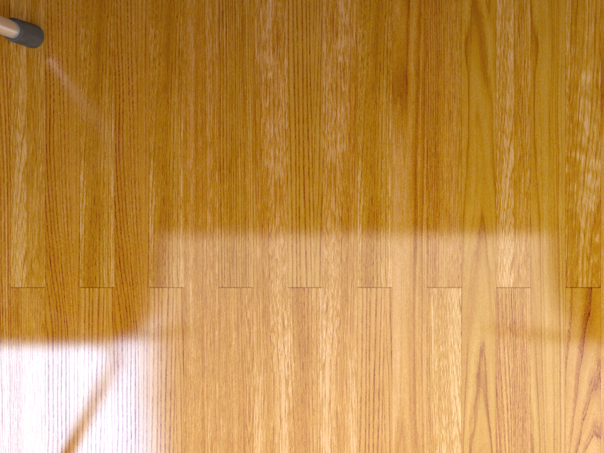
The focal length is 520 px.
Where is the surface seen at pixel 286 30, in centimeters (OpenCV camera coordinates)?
(-1, -15, 39)

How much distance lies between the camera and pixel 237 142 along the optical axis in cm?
39

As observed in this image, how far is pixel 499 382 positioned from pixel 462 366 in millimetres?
30

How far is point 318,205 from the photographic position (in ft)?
1.29

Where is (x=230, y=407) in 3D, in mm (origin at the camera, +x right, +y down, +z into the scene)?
(-53, 136, 393)

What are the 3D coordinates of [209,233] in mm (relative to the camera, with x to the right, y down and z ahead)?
(-69, 6, 393)

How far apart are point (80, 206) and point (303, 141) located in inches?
6.9

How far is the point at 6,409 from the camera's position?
0.39 meters

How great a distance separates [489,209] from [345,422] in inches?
7.6

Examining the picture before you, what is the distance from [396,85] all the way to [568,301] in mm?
207

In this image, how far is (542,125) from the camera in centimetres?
39

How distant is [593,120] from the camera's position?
1.29 feet

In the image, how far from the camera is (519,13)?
1.29 feet

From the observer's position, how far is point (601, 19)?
393 mm

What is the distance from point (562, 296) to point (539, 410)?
0.09 metres

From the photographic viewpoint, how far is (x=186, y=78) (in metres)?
0.39

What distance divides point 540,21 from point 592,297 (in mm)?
211

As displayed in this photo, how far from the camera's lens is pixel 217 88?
39cm
